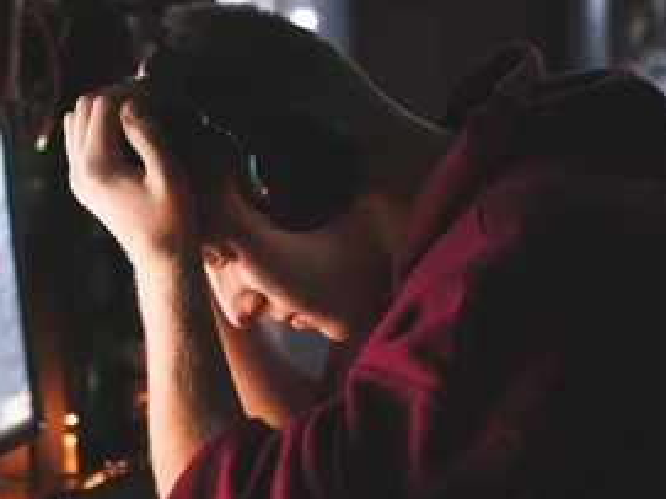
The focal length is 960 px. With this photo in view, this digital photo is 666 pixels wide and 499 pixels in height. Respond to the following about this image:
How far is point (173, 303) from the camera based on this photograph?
779 millimetres

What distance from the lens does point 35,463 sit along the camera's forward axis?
3.88 feet

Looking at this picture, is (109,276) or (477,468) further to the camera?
(109,276)

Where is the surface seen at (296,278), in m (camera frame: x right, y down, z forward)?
(-0.03, 0.03, 0.87)

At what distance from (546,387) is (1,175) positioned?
0.75 meters

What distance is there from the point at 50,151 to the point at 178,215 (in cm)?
59

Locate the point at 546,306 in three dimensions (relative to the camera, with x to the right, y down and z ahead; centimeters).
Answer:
(12, 3, 57)

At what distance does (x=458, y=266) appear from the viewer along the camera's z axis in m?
0.62

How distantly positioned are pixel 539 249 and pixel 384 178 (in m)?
0.28

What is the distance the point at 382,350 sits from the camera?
0.64 metres

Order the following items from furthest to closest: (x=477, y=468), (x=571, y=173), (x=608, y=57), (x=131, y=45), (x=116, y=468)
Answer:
(x=608, y=57), (x=131, y=45), (x=116, y=468), (x=571, y=173), (x=477, y=468)

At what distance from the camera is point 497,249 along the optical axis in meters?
0.59

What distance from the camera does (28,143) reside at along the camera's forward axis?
1300 millimetres

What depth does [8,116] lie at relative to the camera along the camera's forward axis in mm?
1171

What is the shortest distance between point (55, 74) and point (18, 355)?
0.42 meters

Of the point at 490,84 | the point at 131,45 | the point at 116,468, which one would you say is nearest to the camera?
the point at 490,84

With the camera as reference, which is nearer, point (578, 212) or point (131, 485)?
point (578, 212)

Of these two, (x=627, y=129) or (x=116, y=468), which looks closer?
(x=627, y=129)

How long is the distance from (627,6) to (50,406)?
9.90ft

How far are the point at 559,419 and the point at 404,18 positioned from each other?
356cm

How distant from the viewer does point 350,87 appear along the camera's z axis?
2.77 ft

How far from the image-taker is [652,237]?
2.03ft

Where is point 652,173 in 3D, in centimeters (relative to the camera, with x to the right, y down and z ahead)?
(23, -6, 72)
